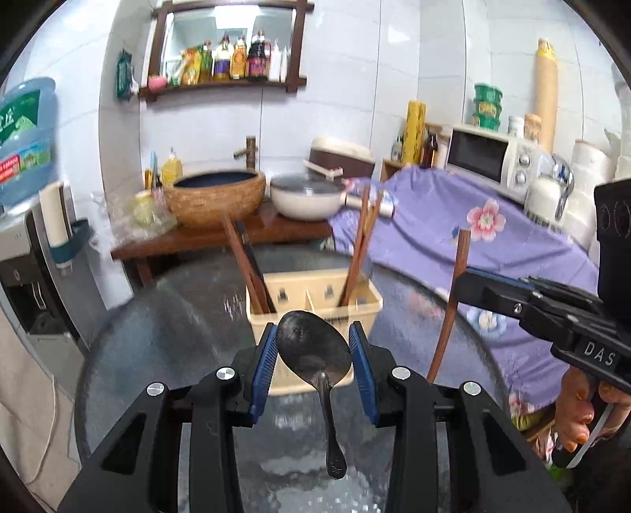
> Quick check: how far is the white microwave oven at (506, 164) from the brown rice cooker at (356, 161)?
63.9 centimeters
